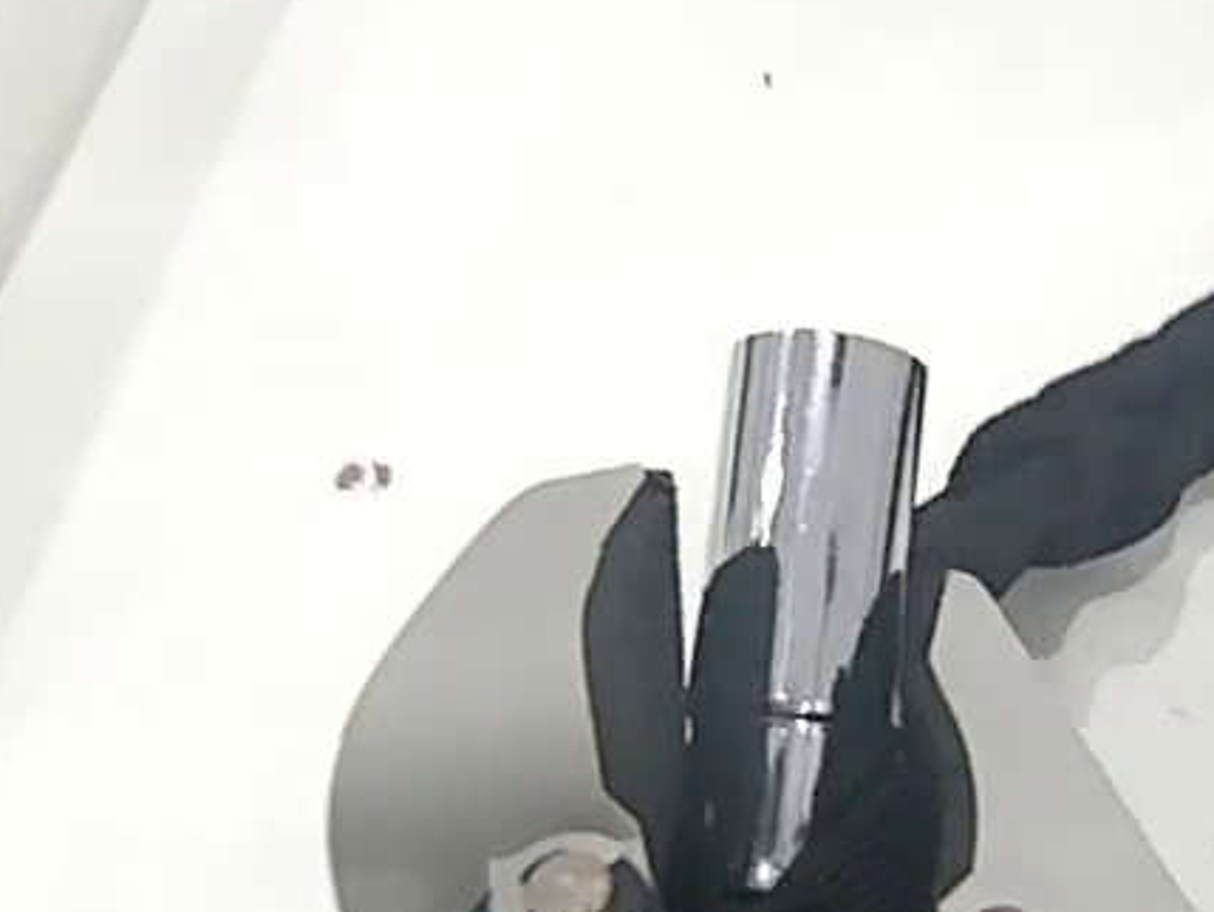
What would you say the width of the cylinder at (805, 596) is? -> The cylinder at (805, 596) is roughly 1.8 cm across.
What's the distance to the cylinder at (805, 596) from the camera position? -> The cylinder at (805, 596) appears at a camera distance of 12.0 cm.
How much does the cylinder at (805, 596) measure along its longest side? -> The object referred to as the cylinder at (805, 596) is roughly 5.1 cm long.
